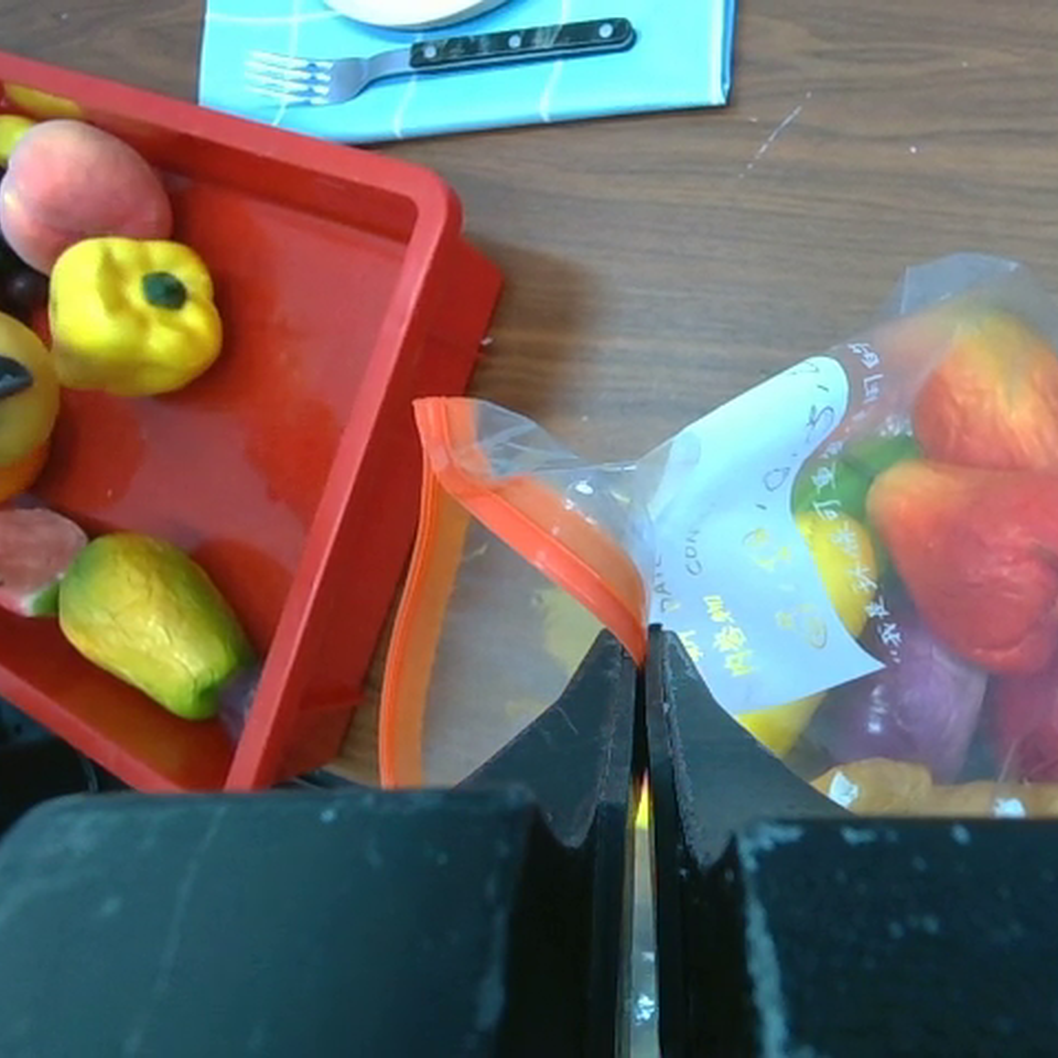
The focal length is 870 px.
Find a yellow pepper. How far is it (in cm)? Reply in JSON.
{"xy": [135, 320], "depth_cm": 41.6}
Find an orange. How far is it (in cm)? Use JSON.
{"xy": [7, 483], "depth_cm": 48.7}
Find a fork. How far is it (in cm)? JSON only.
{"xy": [287, 78], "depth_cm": 45.9}
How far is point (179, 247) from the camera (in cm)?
43.9
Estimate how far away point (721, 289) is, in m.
0.375
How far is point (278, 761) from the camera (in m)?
0.370
